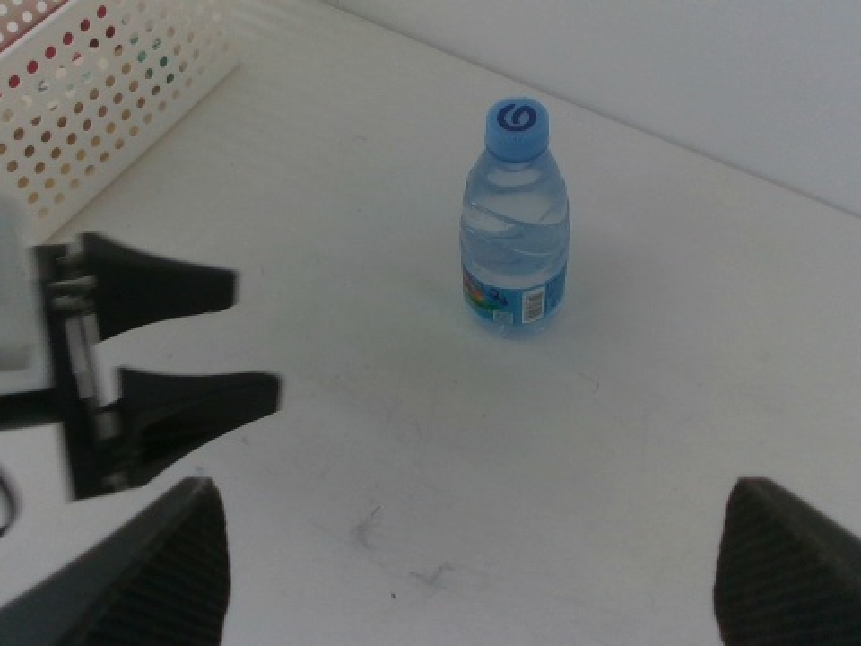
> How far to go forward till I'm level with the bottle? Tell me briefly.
The bottle is 32.0 cm ahead.
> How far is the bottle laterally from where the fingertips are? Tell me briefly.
3.9 cm to the right, more or less.
